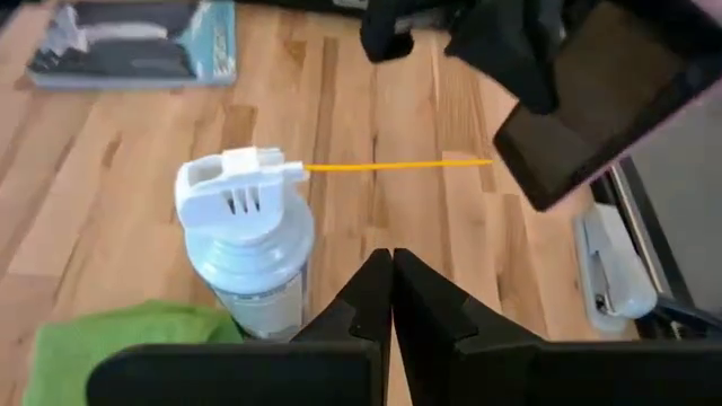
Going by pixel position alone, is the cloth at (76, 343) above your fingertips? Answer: Nope
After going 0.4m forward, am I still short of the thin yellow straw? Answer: Nope
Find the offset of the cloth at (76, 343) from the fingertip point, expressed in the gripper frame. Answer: 0.223m left, 0.141m down and 0.123m forward
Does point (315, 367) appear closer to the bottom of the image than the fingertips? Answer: Yep
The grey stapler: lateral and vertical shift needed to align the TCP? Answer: 0.230m right and 0.137m down
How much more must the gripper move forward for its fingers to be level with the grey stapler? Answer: 0.185m
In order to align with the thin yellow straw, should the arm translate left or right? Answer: Right
